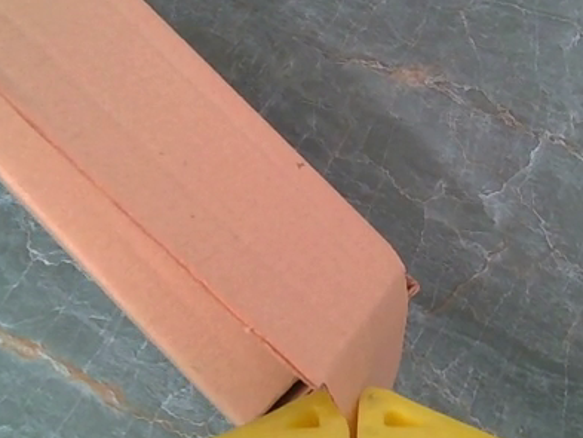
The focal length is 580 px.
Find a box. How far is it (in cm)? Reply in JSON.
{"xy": [224, 245], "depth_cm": 9.5}
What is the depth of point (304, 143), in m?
0.233
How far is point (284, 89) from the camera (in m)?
0.241
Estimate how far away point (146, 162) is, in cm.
9.6
